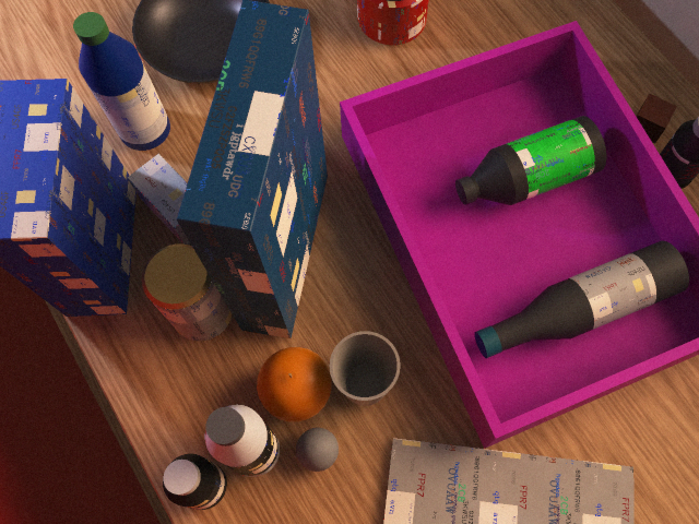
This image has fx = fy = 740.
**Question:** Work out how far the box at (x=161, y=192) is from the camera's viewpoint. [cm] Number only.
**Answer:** 81.8

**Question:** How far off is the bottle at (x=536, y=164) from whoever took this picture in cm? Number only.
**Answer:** 80.3

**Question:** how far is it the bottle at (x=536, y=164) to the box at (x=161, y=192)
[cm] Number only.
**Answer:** 41.1

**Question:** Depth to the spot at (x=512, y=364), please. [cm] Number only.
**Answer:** 79.0

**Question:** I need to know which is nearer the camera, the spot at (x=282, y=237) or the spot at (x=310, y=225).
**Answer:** spot at (x=282, y=237)

